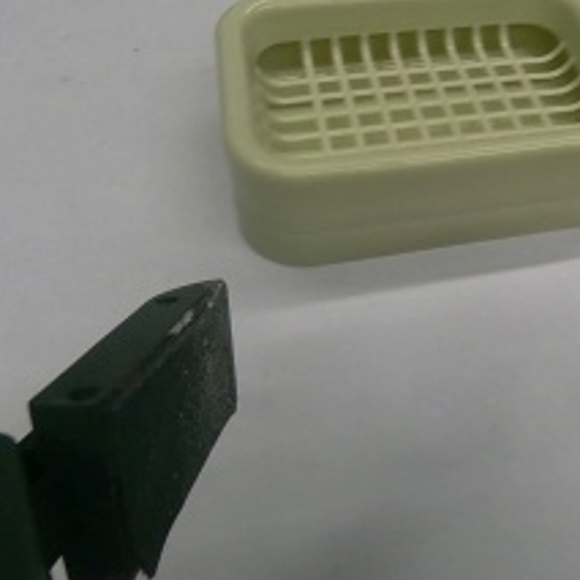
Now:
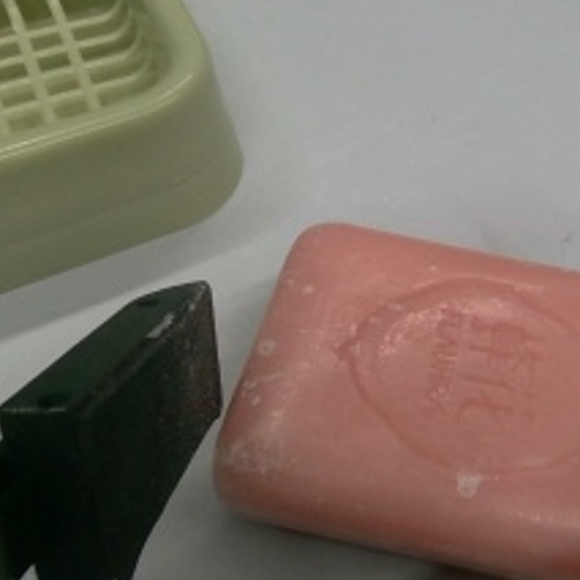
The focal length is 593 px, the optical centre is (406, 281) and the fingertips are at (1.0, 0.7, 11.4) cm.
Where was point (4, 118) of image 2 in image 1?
[487, 120]
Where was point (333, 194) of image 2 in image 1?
out of view
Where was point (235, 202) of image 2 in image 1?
out of view
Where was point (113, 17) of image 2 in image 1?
[551, 60]
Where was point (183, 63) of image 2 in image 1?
out of view
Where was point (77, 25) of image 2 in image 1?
[524, 62]
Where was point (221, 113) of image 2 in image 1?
out of view
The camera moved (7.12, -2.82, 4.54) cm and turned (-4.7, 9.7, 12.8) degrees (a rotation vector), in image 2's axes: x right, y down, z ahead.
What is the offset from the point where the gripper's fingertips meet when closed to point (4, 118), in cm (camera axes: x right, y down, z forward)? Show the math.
Same point in image 1: (487, 120)
Lens distortion: small
Without the rotation = (487, 120) rotated by (4.7, -9.7, -12.8) degrees = (344, 64)
Shift in x = 344 - 4 = 340 px
Pixels from centre = 344 - 406 = -62 px
Depth = (focal length * move right - pixels from centre * move ahead) / shift = (593 * 7.12 - (-62) * 4.54) / 340 = (4222.16 - (-281.48)) / 340 = 4503.64 / 340 = 13.2 cm
Right of the camera: about -9.1 cm
Down from the camera: about -3.7 cm
From the fingertips = (right, down, depth) - fingertips = (-9.1, -3.7, 13.2) - (1.0, 0.7, 11.4) = (-10.1, -4.4, 1.8) cm
Would closing now pinch that exact spot? no
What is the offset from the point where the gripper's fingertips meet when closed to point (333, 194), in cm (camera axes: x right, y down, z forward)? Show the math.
Same point in image 1: out of view, so can't triangulate
Depth: about 14.8 cm
Right of the camera = (x - centre x) * depth / focal length = (333 - 406) * 14.8 / 593 = -1.8 cm
Down from the camera = (y - centre y) * depth / focal length = (194 - 281) * 14.8 / 593 = -2.2 cm
From the fingertips = (right, down, depth) - fingertips = (-1.8, -2.2, 14.8) - (1.0, 0.7, 11.4) = (-2.8, -2.9, 3.4) cm
Would closing now pinch that exact spot? no
